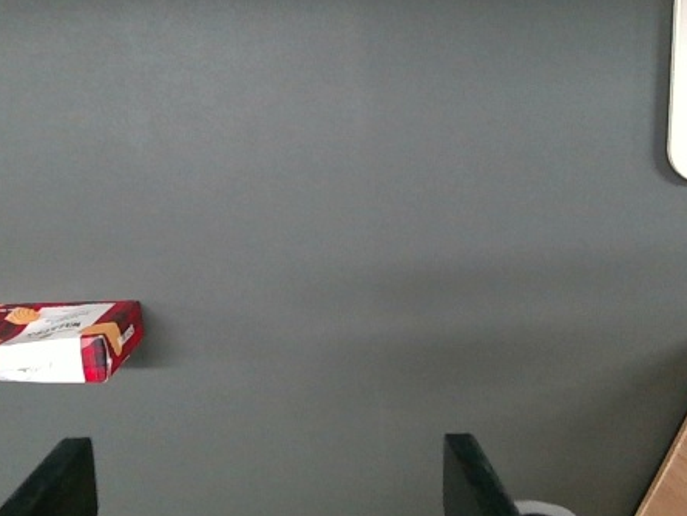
In the real scene, the surface at (207, 298) and the surface at (445, 382) are separated by 24.4 cm, point to point.
In camera coordinates, the surface at (561, 81) has a depth of 54.5 cm.
The distance from the surface at (173, 397) to the surface at (33, 241) is 20.1 cm.
The surface at (445, 382) has a depth from the camera of 59.3 cm.
The z-distance from the camera to the surface at (320, 144) is 54.6 cm.
